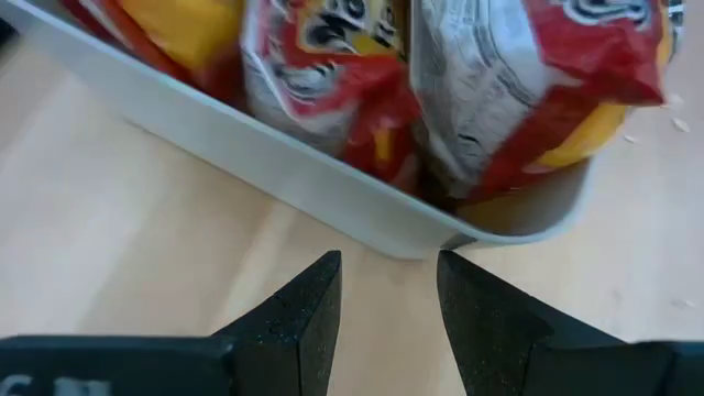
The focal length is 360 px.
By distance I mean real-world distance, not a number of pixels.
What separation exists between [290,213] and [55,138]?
110 mm

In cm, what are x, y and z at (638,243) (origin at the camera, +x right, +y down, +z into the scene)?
(14.6, 2.2, 18.1)

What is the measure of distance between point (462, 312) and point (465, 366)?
0.01 m

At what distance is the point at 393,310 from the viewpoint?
6.09 inches

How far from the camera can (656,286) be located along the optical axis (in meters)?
0.17

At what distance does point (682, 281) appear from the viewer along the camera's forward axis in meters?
0.18

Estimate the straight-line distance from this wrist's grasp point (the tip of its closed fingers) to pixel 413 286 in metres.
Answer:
0.06

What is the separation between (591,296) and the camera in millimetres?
169

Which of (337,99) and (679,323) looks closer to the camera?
(337,99)

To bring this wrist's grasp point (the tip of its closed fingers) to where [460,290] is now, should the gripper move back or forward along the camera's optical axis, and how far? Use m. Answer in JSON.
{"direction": "back", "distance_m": 0.024}

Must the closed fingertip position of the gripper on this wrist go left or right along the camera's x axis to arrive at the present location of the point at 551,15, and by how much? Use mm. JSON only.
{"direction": "right", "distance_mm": 26}

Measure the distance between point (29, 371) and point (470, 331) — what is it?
0.08 meters

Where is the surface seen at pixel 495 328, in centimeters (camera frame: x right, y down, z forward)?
(2.8, 2.5, 7.0)

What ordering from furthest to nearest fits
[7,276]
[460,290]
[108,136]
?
[108,136] → [7,276] → [460,290]

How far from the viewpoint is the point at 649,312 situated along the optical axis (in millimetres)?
171

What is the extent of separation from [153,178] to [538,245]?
18.3cm

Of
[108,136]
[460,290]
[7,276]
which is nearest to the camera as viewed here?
[460,290]

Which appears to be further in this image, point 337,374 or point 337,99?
point 337,374

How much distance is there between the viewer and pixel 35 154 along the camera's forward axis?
0.15 m

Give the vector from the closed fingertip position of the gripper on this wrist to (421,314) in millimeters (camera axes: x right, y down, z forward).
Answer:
(19, 30, 47)

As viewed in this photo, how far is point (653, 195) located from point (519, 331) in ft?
0.62

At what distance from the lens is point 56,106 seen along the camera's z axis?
16.2 centimetres

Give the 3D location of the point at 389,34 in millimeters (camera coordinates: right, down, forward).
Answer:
(9, -43, 92)

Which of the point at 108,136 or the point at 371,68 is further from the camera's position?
the point at 108,136

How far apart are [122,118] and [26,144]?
40 millimetres

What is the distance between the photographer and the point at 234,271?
151mm

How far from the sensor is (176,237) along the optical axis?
152 millimetres
